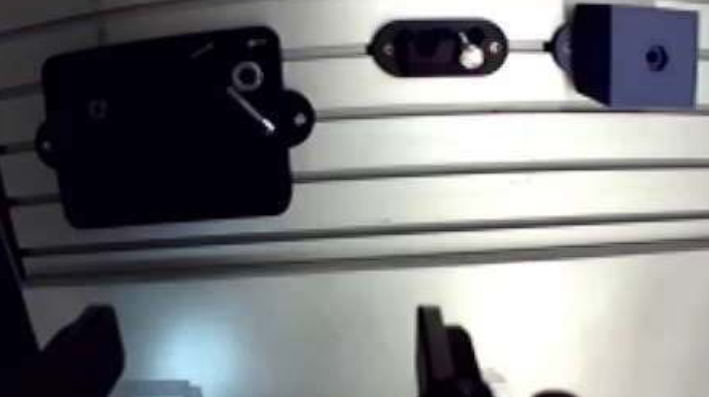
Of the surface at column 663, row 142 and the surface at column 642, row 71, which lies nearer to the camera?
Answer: The surface at column 642, row 71
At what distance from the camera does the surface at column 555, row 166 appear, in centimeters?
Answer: About 50.1 centimeters
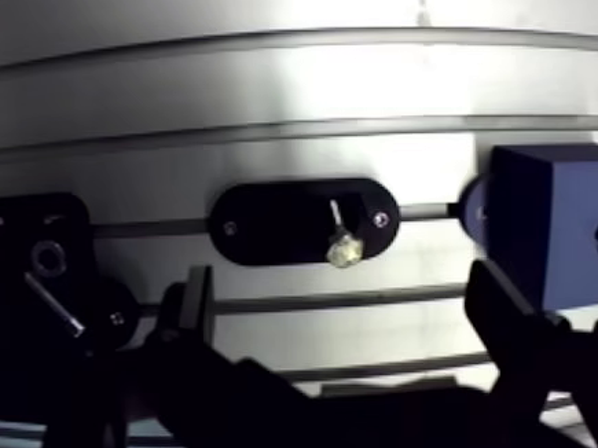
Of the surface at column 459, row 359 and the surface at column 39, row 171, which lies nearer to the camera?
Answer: The surface at column 39, row 171
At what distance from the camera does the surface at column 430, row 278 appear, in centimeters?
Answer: About 30.6 centimeters
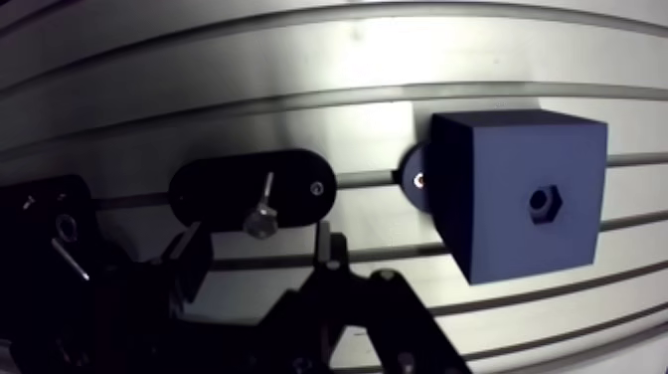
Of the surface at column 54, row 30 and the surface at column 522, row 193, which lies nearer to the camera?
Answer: The surface at column 522, row 193
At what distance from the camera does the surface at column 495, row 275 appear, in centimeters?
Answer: About 16.5 centimeters
